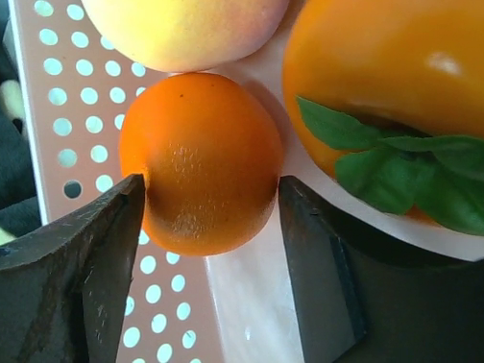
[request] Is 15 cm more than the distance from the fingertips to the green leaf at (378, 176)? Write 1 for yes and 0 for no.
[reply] 1
